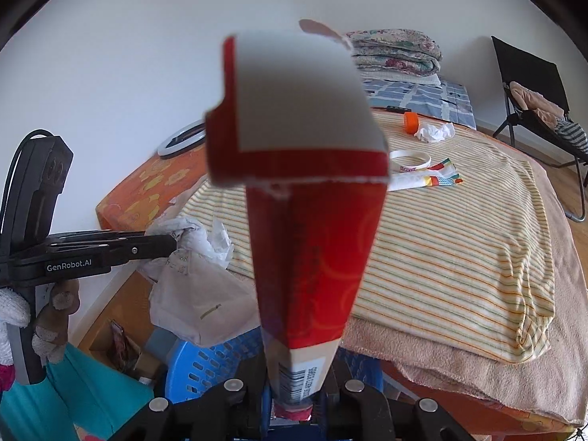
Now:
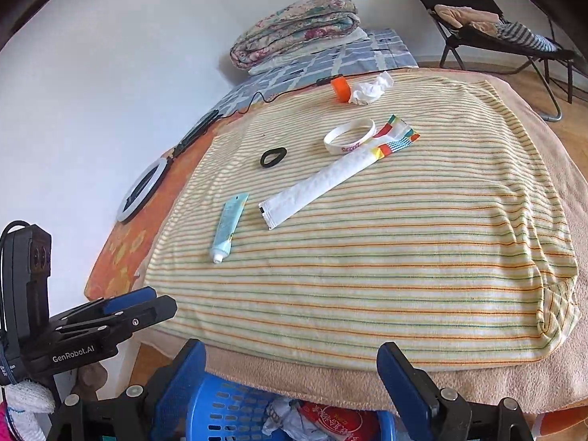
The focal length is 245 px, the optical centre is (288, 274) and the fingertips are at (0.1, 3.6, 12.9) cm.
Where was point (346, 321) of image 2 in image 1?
[376, 285]
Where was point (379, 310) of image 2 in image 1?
[403, 285]
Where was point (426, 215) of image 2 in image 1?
[452, 235]
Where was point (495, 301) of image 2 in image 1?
[489, 310]
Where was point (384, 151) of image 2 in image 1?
[433, 181]
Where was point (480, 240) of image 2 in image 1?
[486, 266]
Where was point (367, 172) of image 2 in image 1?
[416, 191]
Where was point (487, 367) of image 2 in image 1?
[476, 352]
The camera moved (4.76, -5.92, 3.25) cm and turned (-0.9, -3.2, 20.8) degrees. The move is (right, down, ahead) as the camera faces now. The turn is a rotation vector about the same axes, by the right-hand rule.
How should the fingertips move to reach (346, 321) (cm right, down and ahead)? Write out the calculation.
Match in image 1: (376, 285)
Lens distortion: small
Without the rotation = (376, 285) rotated by (0.9, 3.2, -20.8) degrees = (389, 246)
Parallax in y = 246 - 321 = -75 px
Pixels from centre = 246 - 274 = -28 px
Depth = (focal length * move down - pixels from centre * move ahead) / parallax = (245 * (-5.92) - (-28) * 3.25) / (-75) = (-1450.4 - (-91)) / (-75) = -1359.4 / (-75) = 18.1 cm
Right of the camera: about 4.4 cm
Down from the camera: about 3.6 cm
Offset = (right, down, depth) - fingertips = (4.4, 3.6, 18.1) - (0.1, 3.6, 12.9) = (4.3, 0.0, 5.2) cm
Would closing now pinch that exact spot? no
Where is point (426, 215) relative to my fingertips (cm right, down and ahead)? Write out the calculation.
Match in image 1: (452, 235)
Lens distortion: too large to triangulate
Depth: about 18.3 cm
Right of the camera: about 11.8 cm
Down from the camera: about -5.0 cm
Offset = (right, down, depth) - fingertips = (11.8, -5.0, 18.3) - (0.1, 3.6, 12.9) = (11.7, -8.6, 5.4) cm
Would closing now pinch that exact spot? no
